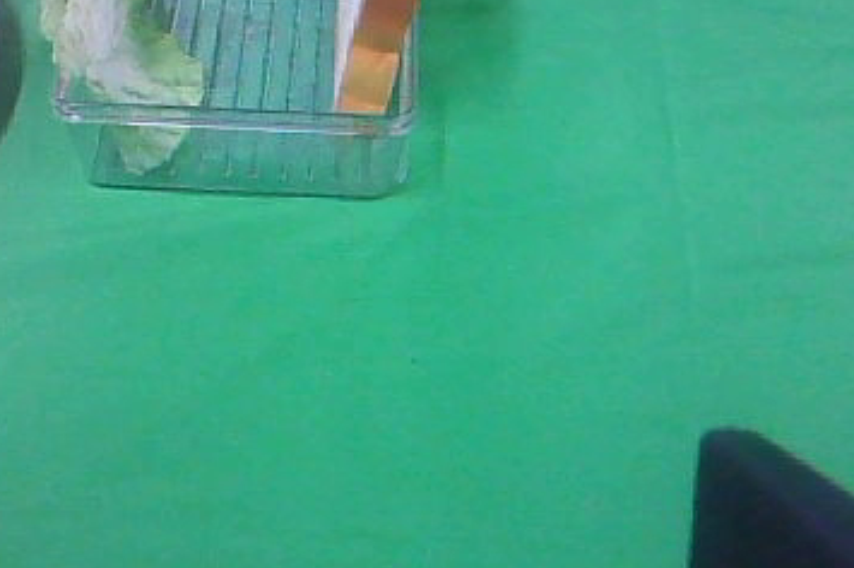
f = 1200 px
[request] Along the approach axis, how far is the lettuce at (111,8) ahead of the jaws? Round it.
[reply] About 38cm.
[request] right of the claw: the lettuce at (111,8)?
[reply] Nope.
